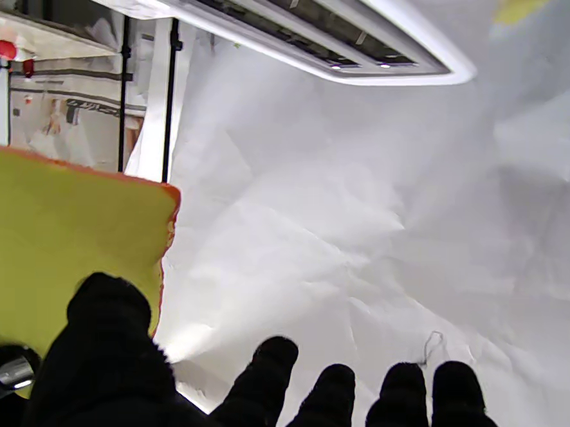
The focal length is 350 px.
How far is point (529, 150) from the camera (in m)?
0.664
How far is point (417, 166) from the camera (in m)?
0.765
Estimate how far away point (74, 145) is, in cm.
176.3
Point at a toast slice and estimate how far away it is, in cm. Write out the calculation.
Pixel: (33, 238)
Edge pixels: (16, 343), (50, 159)
Size in pixels = sqrt((50 - 16)**2 + (343 - 159)**2) = 187 px
Real size ~ 9.2 cm
Distance from the camera = focal length * real size / size in pixels = 350 * 9.2 / 187 = 17.2 cm
